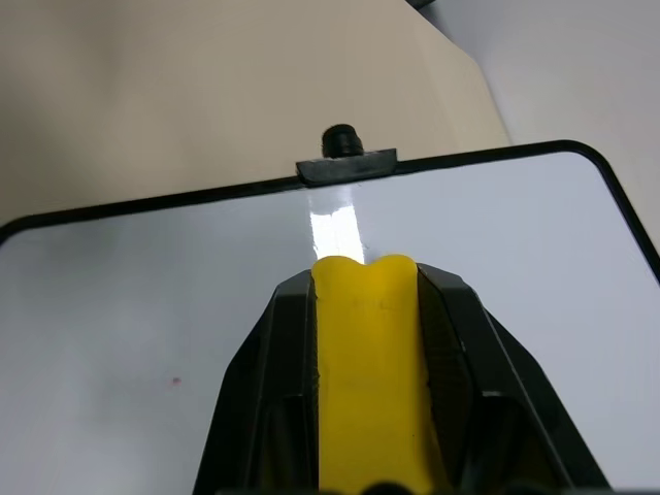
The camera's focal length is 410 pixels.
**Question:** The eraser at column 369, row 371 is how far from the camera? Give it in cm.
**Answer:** 8.5 cm.

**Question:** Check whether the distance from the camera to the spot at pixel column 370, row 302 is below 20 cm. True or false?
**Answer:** True.

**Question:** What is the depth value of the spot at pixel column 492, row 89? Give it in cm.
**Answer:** 50.8 cm.

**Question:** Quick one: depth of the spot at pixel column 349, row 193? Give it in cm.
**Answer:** 12.3 cm.

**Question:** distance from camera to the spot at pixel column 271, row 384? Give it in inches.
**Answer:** 2.5 in.

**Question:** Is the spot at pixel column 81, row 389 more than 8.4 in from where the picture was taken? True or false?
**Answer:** False.

